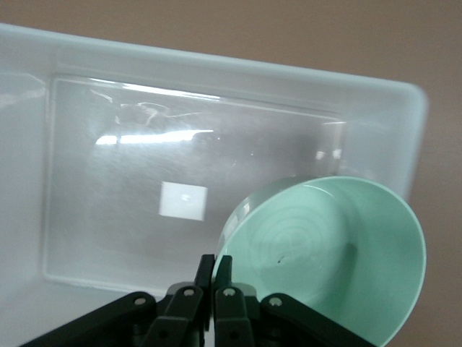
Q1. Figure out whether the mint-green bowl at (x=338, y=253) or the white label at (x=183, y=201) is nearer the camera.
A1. The mint-green bowl.

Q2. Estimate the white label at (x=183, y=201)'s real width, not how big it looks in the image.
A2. 48 mm.

